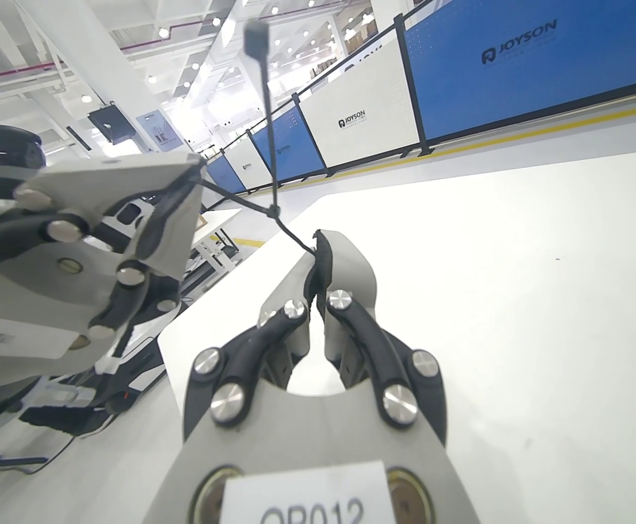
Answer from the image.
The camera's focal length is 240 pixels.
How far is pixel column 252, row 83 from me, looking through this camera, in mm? 5052 millimeters
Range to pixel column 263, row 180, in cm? 396.0 centimeters
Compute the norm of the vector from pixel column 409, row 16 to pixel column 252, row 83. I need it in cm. 455.4 centimeters
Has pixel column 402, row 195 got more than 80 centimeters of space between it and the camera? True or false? false
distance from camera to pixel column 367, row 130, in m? 2.426 meters
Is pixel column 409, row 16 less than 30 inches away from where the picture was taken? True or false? false
